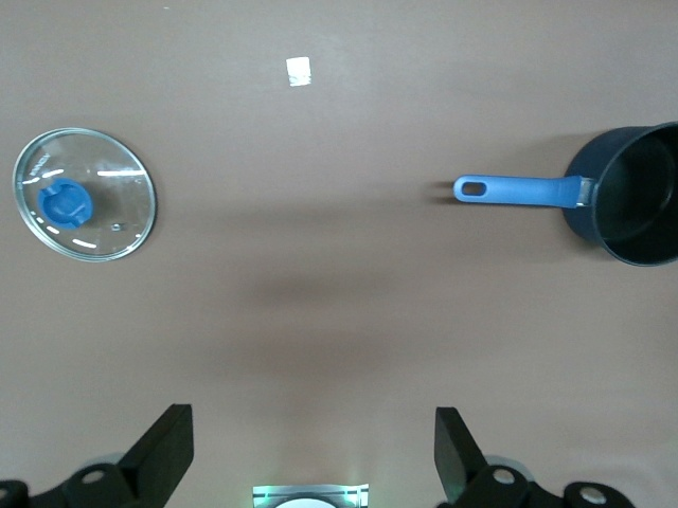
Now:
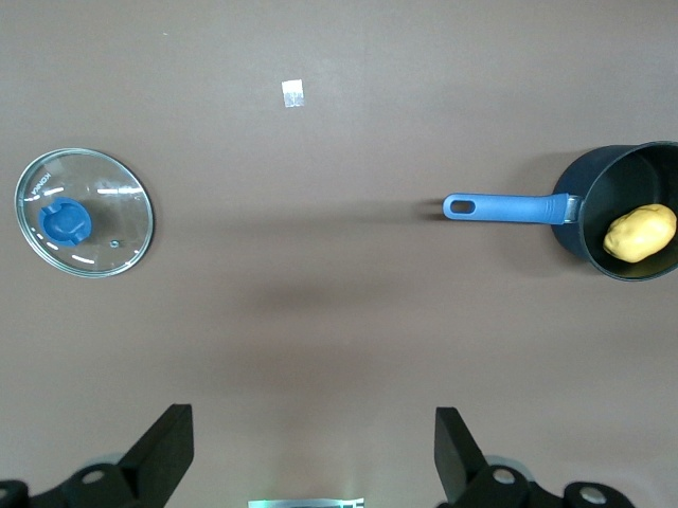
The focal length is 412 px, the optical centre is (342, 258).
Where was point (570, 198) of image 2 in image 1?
[583, 181]
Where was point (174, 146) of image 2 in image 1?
[176, 126]
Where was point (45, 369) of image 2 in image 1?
[47, 355]
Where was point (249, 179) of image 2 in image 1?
[254, 160]
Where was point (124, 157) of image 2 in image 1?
[125, 137]
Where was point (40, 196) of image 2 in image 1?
[39, 178]
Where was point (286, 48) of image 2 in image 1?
[292, 23]
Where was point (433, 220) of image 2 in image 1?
[443, 203]
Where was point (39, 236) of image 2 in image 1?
[39, 220]
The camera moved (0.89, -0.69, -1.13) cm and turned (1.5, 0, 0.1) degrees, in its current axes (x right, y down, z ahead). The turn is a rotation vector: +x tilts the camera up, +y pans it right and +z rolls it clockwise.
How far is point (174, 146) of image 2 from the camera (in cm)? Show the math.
In image 1: (176, 126)
Lens distortion: small
With the camera's turn undone = (176, 126) rotated by (-1.5, 0, -0.1) degrees = (177, 138)
Shift in y = 138 - 146 = -8 px, too small to triangulate
Depth by eye ~ 52.6 cm
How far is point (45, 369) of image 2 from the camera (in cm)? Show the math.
In image 1: (47, 355)
Lens distortion: small
With the camera's turn undone = (47, 355) rotated by (-1.5, 0, -0.1) degrees = (45, 367)
Shift in y = 367 - 369 = -2 px, too small to triangulate
Depth by eye ~ 60.8 cm
